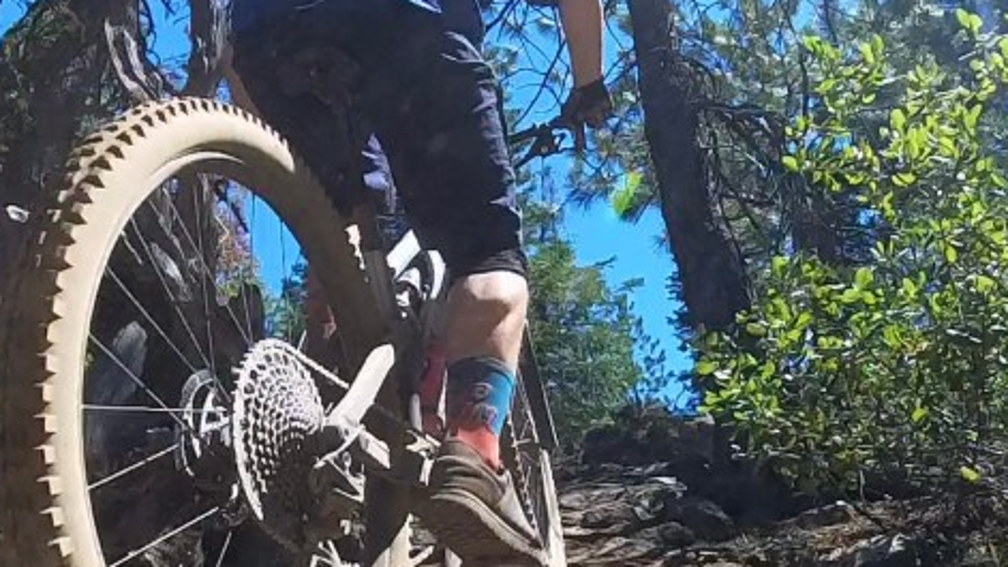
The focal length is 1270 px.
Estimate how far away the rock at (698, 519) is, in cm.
530.9
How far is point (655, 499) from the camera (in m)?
6.281
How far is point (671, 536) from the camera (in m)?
5.125
